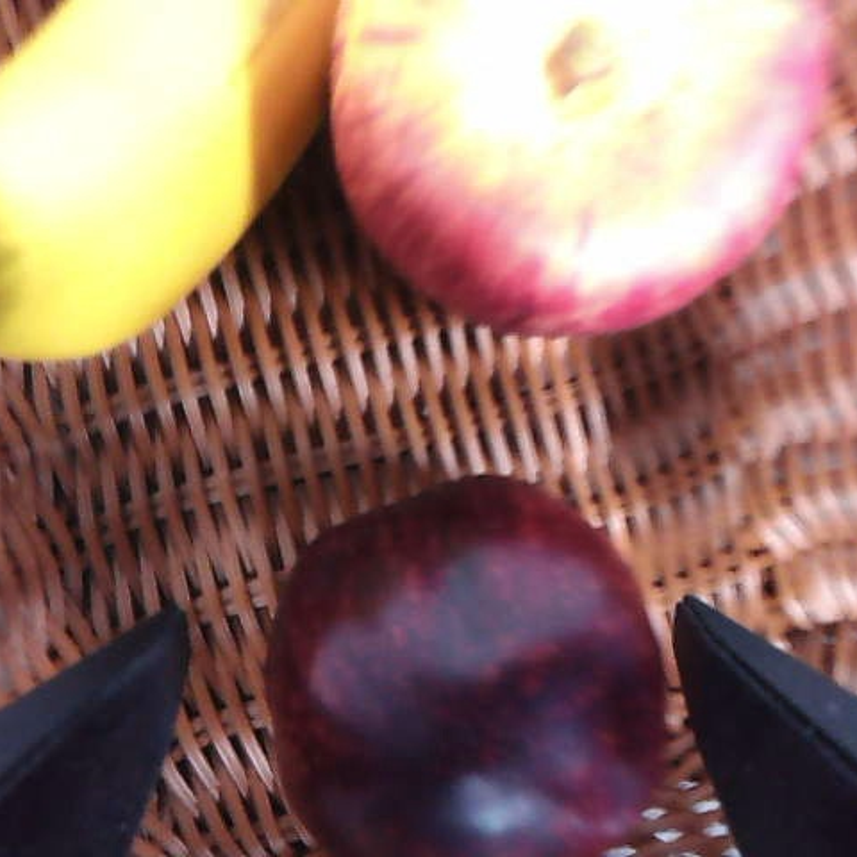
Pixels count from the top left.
Q: Which word, right or left, makes 'the yellow banana is not to the ___ of the gripper' true from the camera's view?
A: Right
Q: For someone facing the lens head-on, which arm, right or left, could reach the red apple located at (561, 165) without crossing their body?
A: Left
Q: Would a rightward sideways sweep of the gripper, in the camera's view, be the direction that could clip the yellow banana?
A: No
